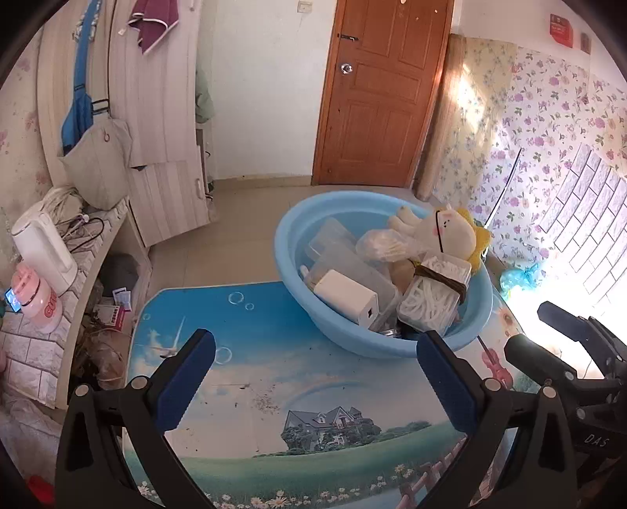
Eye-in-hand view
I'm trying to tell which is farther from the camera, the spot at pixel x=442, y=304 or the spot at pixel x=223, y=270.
the spot at pixel x=223, y=270
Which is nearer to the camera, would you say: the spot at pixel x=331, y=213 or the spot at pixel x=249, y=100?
the spot at pixel x=331, y=213
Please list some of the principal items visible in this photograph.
Blue tub, plush toy, clear plastic containers, white cable, door, bags, robot grippers
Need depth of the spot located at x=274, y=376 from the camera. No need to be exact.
0.23 metres
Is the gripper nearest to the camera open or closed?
The gripper's jaws are open.
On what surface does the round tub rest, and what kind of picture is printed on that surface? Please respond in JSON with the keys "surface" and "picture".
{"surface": "table", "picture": "landscape with a house and flowers"}
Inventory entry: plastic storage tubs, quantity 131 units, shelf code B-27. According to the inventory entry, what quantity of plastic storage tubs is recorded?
The recorded quantity is 131 units.
